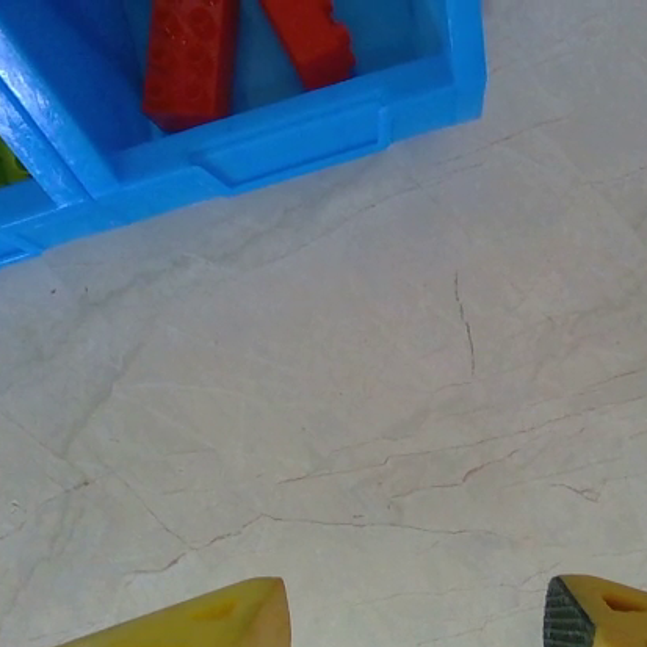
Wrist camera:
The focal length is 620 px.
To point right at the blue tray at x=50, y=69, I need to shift 0.12 m to the left and 0.07 m up.
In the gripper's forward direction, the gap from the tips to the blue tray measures 0.15 m.
